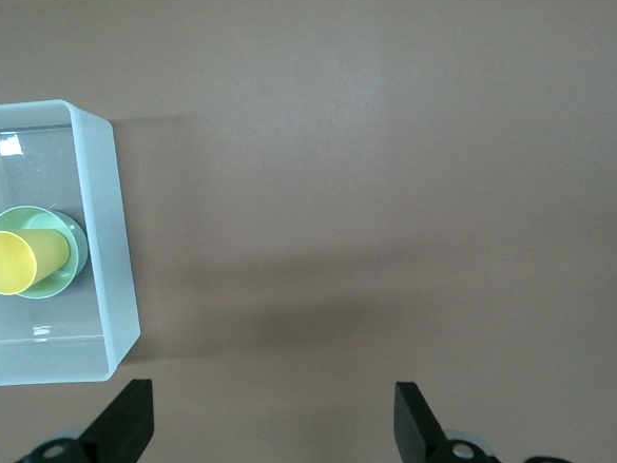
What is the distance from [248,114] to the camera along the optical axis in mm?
524

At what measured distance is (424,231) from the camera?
0.547 metres

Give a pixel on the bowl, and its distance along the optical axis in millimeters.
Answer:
(65,275), 535 millimeters

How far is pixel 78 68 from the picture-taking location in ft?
1.700

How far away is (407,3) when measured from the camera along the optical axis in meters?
0.499

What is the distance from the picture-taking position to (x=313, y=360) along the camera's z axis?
58.3 cm

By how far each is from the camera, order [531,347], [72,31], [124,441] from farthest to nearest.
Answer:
[531,347], [72,31], [124,441]

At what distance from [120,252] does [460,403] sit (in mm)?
520

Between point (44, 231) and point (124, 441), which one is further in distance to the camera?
point (44, 231)

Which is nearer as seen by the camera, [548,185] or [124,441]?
[124,441]

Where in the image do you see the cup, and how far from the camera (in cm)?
(20,257), 46.3 cm

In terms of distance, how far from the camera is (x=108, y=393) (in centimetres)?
59.9

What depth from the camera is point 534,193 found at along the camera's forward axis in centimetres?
53.6

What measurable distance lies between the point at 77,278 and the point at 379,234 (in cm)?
42.6

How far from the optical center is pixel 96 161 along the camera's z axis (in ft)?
1.563

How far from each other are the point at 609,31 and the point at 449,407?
532mm

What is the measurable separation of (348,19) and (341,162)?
175 mm

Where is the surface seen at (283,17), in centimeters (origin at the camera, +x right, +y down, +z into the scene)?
(-3.1, -26.5, 50.3)

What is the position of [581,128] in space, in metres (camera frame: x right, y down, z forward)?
(0.347, -0.131, 0.521)

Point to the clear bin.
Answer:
(109, 240)
